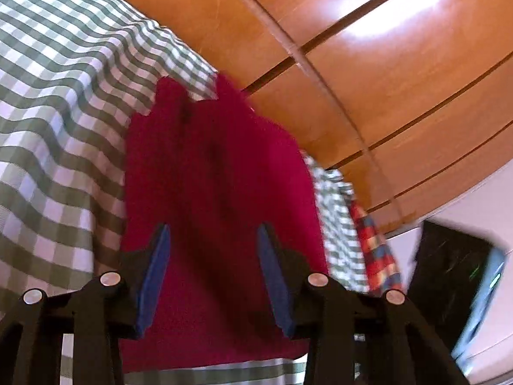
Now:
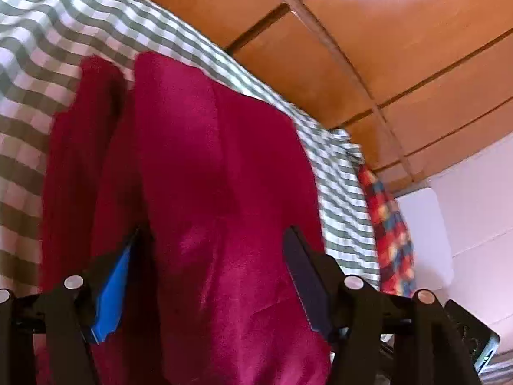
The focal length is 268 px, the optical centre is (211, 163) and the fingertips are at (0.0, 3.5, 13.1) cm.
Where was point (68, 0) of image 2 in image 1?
[132, 34]
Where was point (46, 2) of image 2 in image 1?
[118, 34]
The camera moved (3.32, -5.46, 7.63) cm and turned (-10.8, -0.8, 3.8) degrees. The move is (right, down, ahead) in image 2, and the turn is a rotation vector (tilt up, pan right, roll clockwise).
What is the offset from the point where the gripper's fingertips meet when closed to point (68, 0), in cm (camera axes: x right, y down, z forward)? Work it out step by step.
Match in image 1: (132, 34)
Lens distortion: too large to triangulate
Depth: about 20.5 cm
Right of the camera: about -14.5 cm
Down from the camera: about -16.6 cm
Offset = (right, down, depth) - fingertips = (-14.5, -16.6, 20.5) - (0.0, 3.5, 13.1) = (-14.5, -20.1, 7.4) cm
Would closing now pinch that exact spot? no
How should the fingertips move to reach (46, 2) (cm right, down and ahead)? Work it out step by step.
Match in image 1: (118, 34)
Lens distortion: too large to triangulate
Depth: about 18.2 cm
Right of the camera: about -15.5 cm
Down from the camera: about -15.1 cm
Offset = (right, down, depth) - fingertips = (-15.5, -15.1, 18.2) - (0.0, 3.5, 13.1) = (-15.5, -18.6, 5.1) cm
Would closing now pinch that exact spot? no
